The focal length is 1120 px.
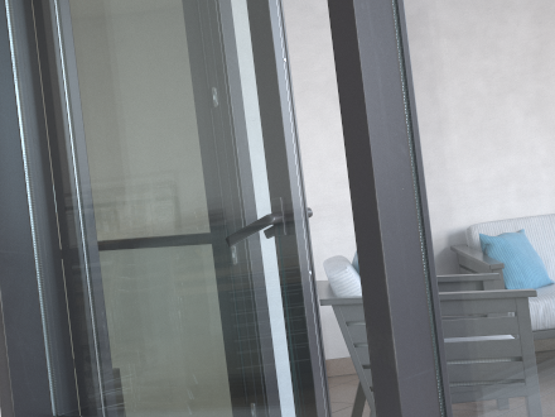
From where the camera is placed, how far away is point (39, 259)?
2972 millimetres

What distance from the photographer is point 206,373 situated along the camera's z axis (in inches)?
102

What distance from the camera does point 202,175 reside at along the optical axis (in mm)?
2550

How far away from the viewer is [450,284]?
7.04 feet

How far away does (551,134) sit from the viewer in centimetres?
199

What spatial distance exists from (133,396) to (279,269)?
1.98 ft

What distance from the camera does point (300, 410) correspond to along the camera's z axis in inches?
95.1

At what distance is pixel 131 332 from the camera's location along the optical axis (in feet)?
9.04

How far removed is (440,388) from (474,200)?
14.7 inches

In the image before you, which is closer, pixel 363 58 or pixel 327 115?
pixel 363 58

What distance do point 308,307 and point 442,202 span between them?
41 centimetres

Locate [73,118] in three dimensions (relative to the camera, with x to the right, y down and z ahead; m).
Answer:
(-0.52, -0.23, 2.83)

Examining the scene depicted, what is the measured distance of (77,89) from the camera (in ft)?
9.23

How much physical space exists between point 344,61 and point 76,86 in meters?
0.96

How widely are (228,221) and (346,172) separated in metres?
0.35

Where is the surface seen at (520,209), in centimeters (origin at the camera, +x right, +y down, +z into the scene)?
(43, 0, 204)

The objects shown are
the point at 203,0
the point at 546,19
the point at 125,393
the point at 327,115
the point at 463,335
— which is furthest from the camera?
the point at 125,393

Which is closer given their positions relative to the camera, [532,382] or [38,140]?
[532,382]

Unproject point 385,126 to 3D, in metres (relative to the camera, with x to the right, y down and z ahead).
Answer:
(0.20, -0.15, 2.12)

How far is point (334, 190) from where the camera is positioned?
90.8 inches

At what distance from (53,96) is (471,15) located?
124 centimetres

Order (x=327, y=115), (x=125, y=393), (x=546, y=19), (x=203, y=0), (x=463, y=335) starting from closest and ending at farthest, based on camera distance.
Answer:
(x=546, y=19) → (x=463, y=335) → (x=327, y=115) → (x=203, y=0) → (x=125, y=393)

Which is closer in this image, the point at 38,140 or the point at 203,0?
the point at 203,0
